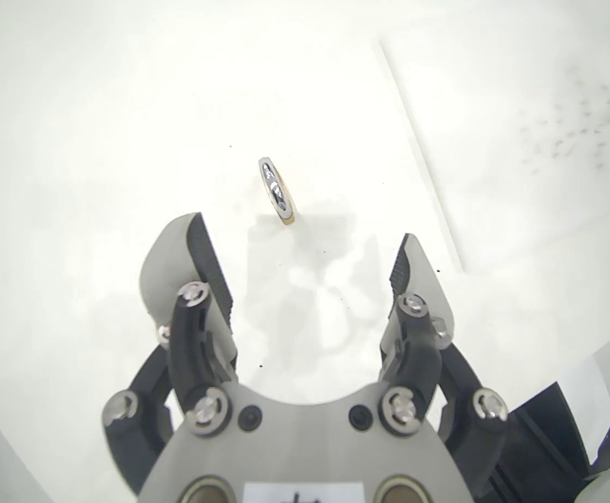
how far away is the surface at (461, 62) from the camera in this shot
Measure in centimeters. 18.9 centimeters
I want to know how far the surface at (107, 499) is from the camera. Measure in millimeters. 230 millimeters
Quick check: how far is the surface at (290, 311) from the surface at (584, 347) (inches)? 11.0 inches
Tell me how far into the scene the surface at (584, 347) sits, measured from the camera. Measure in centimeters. 22.6 centimeters
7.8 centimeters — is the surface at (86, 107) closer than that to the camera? No
